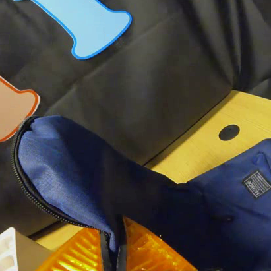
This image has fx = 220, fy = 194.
please estimate depth for the spot at pixel (x=133, y=6)
(in cm) No need to be exact. It's about 40 cm away.
Find the depth of the spot at pixel (x=7, y=14). (in cm) No need to be exact. Close to 32 cm.
Is the spot at pixel (x=47, y=191) in excess of 20 cm from the lens? No
